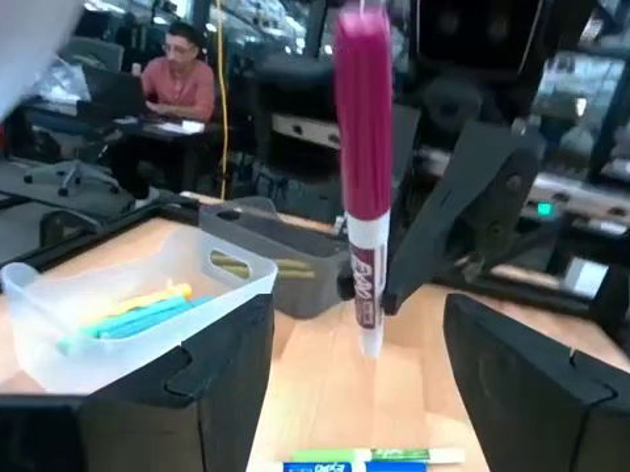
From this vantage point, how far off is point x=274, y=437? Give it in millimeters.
About 321 millimeters.
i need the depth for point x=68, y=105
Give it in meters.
About 2.042 meters.
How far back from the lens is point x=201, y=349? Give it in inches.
About 2.9 inches.
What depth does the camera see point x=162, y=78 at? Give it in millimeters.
About 2450 millimeters.
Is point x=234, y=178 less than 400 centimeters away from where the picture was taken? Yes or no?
Yes.
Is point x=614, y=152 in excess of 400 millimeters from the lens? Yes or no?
No.
